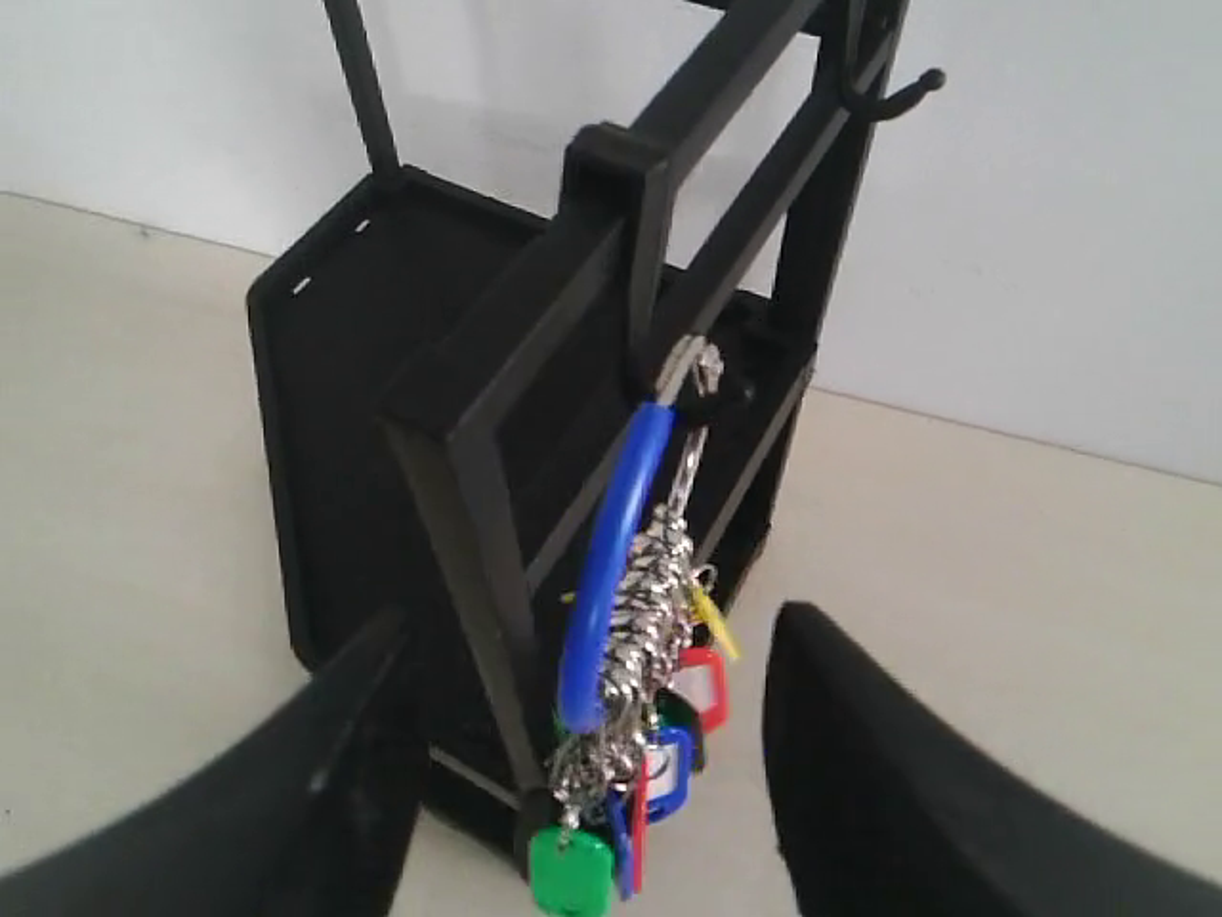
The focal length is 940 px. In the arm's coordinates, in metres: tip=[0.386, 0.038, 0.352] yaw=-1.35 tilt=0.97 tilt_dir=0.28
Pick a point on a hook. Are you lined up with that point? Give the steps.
Hook: at (646, 325)
Going straight down, the gripper lands at: (641, 878)
Error right in the picture ≈ 0.007 m
Error up in the picture ≈ 0.076 m
Picture right, in the arm's axes = (cos(yaw), sin(yaw)) = (cos(-1.35), sin(-1.35)) = (0.219, -0.976)
Picture up, in the arm's axes = (-sin(yaw), cos(yaw)) = (0.976, 0.219)
Move = error right × picture right + error up × picture up = 0.007 × (0.219, -0.976) + 0.076 × (0.976, 0.219) = (0.076, 0.010) m
New position = tip + move = (0.386, 0.038) + (0.076, 0.010) = (0.462, 0.048) m
Length of the move = √(0.076² + 0.010²) = 0.077 m
Lined up (within 0.02 m)? 0.077 ≥ 0.02, so no
